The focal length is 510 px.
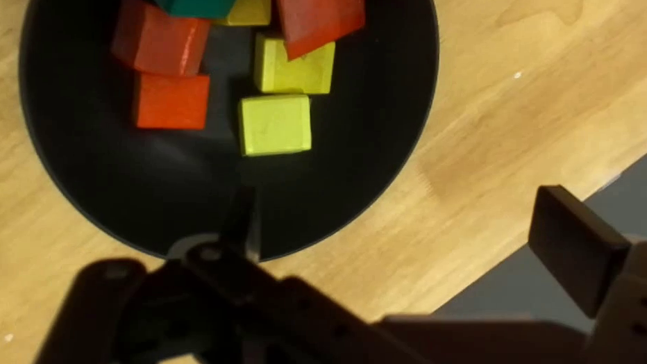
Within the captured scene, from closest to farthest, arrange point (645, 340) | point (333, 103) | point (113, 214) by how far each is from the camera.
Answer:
point (645, 340)
point (113, 214)
point (333, 103)

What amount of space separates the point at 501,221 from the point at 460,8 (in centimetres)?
17.4

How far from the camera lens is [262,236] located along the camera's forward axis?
24.7 cm

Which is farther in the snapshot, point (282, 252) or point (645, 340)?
point (282, 252)

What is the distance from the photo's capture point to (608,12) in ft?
1.104

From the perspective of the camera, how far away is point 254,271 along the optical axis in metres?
0.106

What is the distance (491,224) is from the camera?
39.3cm

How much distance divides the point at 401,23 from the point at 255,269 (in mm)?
161

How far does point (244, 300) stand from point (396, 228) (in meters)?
0.275

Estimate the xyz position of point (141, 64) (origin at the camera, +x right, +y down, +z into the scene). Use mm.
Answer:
(-76, -49, 211)

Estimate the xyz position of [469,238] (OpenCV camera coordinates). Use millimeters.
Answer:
(110, 43, 392)

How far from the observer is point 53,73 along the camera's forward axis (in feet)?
0.631

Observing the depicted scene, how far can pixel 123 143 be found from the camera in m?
0.239

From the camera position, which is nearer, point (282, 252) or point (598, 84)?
point (282, 252)

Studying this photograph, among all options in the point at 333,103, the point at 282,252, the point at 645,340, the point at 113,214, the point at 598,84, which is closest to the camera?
the point at 645,340

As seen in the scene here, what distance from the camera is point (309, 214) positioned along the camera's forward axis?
0.257m

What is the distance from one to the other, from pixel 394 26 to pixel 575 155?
22.7 centimetres

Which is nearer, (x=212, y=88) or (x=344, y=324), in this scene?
(x=344, y=324)

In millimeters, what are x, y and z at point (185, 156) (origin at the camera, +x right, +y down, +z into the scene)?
(-72, -13, 262)

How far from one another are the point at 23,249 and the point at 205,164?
108 millimetres

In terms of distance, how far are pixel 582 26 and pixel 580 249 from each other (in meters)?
0.251

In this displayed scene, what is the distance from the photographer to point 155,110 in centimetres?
23.4

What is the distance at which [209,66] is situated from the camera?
0.254m
